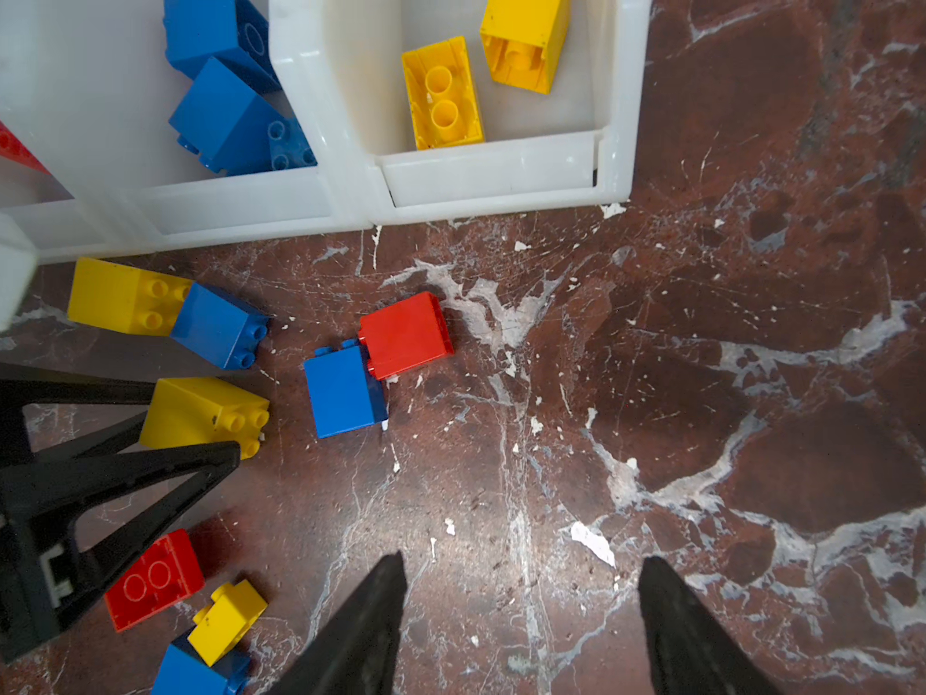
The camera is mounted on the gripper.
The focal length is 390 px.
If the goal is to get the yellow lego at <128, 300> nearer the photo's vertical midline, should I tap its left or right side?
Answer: Left
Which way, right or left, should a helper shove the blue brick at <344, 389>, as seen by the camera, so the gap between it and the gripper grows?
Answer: Left
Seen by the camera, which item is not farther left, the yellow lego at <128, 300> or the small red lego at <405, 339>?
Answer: The small red lego
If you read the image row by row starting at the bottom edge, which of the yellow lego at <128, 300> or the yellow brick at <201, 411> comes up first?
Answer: The yellow brick
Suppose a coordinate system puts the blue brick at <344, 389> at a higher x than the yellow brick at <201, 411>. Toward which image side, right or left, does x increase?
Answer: Right
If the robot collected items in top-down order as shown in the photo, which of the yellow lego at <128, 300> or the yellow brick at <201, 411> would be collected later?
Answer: The yellow brick
